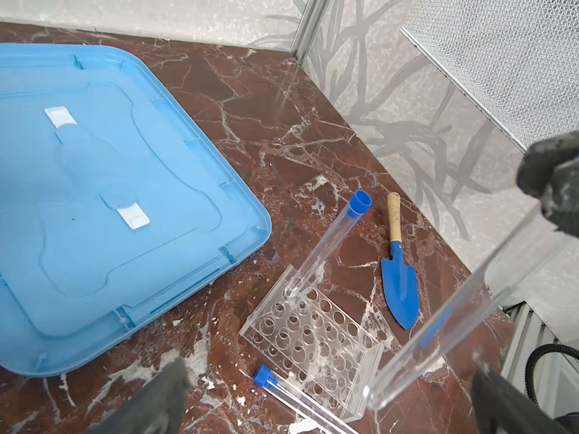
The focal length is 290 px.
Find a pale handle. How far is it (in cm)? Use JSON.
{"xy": [394, 200], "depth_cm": 49.5}
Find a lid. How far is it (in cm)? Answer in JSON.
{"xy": [85, 210], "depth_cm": 27.6}
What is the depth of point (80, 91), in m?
0.35
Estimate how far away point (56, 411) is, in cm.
20.2
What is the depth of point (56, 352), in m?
0.21
